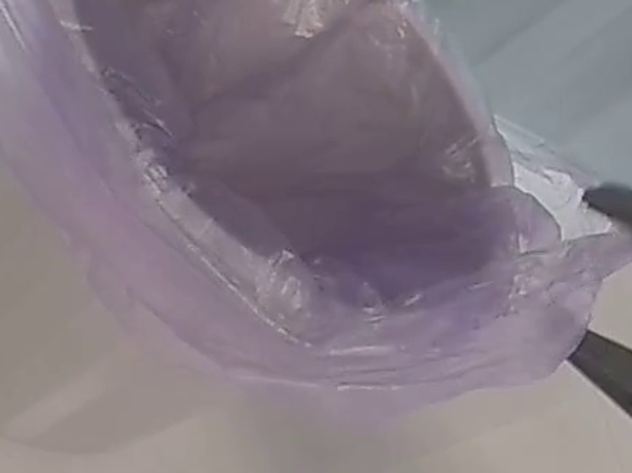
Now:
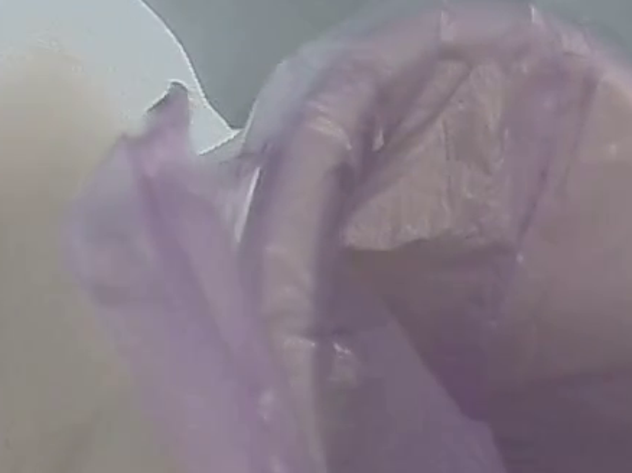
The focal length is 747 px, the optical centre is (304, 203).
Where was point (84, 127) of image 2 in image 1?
out of view
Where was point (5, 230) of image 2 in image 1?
out of view
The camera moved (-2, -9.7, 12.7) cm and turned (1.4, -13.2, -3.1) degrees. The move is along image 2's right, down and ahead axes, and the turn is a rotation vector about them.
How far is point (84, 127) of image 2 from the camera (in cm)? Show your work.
Same point in image 1: out of view, so can't triangulate
Depth by eye ~ 42.9 cm
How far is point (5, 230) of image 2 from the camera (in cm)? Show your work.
Same point in image 1: out of view, so can't triangulate
Depth by eye ~ 37.6 cm
